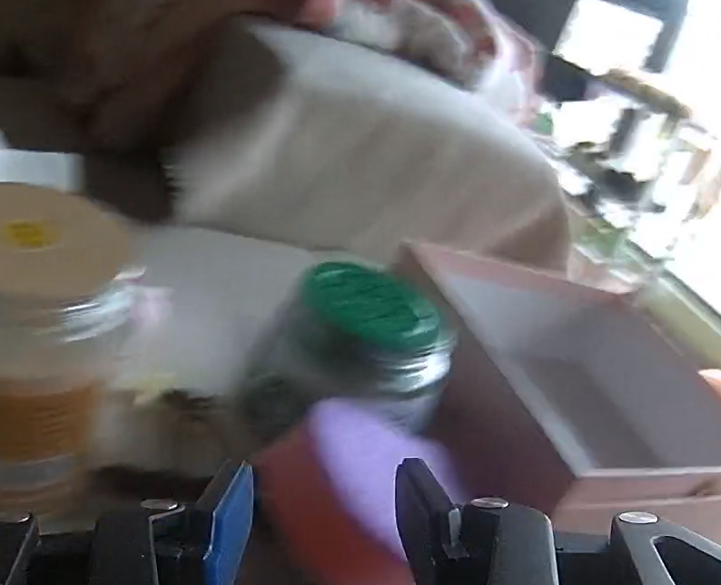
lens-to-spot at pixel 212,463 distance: 27.2 centimeters.
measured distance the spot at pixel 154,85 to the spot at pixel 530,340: 43.6 centimeters.
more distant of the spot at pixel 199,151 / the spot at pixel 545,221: The spot at pixel 545,221.
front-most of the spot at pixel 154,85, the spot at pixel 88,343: The spot at pixel 88,343.
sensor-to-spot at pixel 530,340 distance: 46.4 centimeters.
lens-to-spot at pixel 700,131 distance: 199.3 centimeters.
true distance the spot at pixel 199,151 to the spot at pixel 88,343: 23.9 centimeters.
